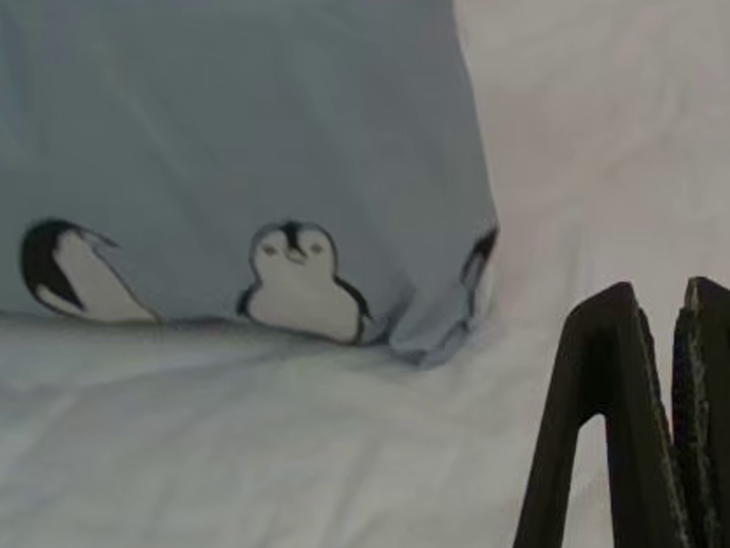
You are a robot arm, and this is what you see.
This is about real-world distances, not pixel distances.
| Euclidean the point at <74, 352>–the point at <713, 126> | 485 mm |
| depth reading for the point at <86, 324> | 724 mm |
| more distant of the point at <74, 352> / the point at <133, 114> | the point at <74, 352> |
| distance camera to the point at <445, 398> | 612 mm |
